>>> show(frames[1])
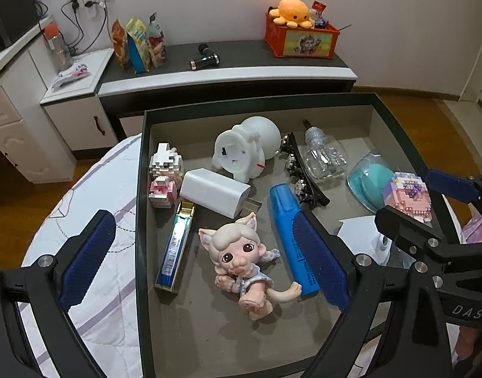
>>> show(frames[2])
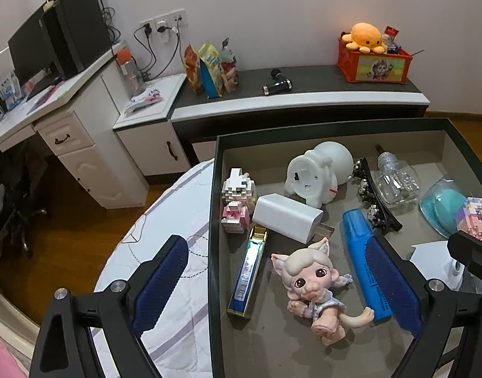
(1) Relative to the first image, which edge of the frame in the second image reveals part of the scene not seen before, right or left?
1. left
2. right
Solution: 1
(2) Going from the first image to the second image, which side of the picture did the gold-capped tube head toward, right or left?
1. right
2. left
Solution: 1
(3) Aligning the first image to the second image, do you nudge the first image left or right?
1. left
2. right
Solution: 2
